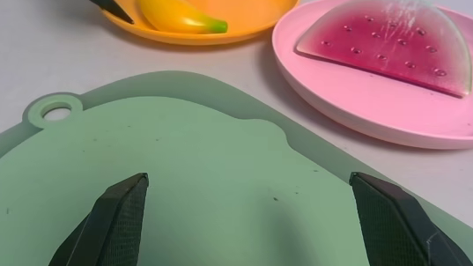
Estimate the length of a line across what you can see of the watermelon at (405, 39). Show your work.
Actual span ≈ 11.8 cm
Opposite edges: (321, 16), (470, 57)
Span in pixels = √((470 - 321)² + (57 - 16)²) = 155 px
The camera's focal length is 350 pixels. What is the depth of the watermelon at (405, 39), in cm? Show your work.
Depth = focal length × actual span / span in pixels = 350 × 11.8 / 155 = 26.6 cm
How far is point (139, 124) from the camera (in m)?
0.229
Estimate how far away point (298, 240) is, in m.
0.175
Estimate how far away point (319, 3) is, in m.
0.315
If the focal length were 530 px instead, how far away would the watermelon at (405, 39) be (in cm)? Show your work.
Depth = focal length × actual span / span in pixels = 530 × 11.8 / 155 = 40.3 cm
